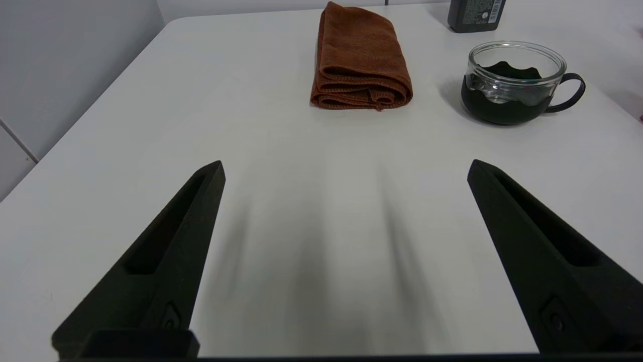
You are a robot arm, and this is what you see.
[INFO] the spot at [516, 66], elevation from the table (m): 0.035
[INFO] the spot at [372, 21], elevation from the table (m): 0.036
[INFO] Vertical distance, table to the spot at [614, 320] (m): 0.110
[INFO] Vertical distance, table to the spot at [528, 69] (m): 0.036
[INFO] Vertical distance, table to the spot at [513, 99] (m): 0.034
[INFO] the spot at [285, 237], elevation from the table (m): 0.000
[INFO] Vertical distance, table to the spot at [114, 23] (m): 0.038
